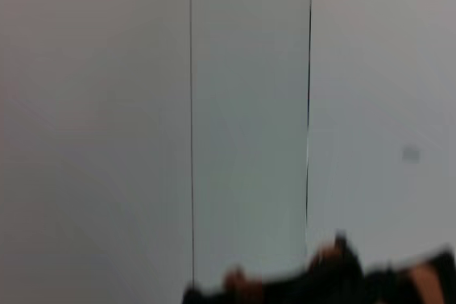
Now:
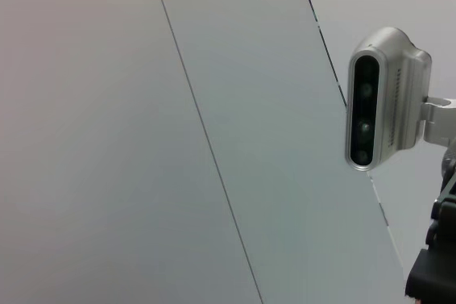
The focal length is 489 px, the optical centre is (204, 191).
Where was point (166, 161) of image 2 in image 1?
[157, 135]
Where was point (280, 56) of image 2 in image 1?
[279, 81]
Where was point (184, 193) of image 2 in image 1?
[162, 167]
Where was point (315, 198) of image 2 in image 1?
[263, 211]
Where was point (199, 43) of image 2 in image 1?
[218, 45]
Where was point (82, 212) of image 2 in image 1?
[76, 153]
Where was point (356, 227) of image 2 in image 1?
[287, 247]
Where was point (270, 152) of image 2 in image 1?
[241, 159]
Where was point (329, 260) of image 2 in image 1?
[256, 266]
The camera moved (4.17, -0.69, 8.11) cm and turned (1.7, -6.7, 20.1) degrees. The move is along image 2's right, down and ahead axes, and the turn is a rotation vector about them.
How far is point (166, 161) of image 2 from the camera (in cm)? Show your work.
Same point in image 1: (157, 135)
Lens distortion: small
Without the rotation = (157, 135) rotated by (-1.7, 6.7, -20.1) degrees = (200, 159)
Parallax in x = 200 - 166 = 34 px
Pixels from centre = 200 - 204 = -4 px
Depth = (focal length * move right - pixels from centre * move ahead) / parallax = (489 * 4.17 - (-4) * 8.11) / 34 = (2039.13 - (-32.44)) / 34 = 2071.57 / 34 = 60.9 cm
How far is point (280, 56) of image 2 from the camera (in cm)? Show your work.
Same point in image 1: (279, 81)
Lens distortion: small
Without the rotation = (279, 81) rotated by (-1.7, 6.7, -20.1) degrees = (296, 65)
Parallax in x = 296 - 280 = 16 px
Pixels from centre = 296 - 204 = 92 px
Depth = (focal length * move right - pixels from centre * move ahead) / parallax = (489 * 4.17 - 92 * 8.11) / 16 = (2039.13 - 746.12) / 16 = 1293.01 / 16 = 80.8 cm
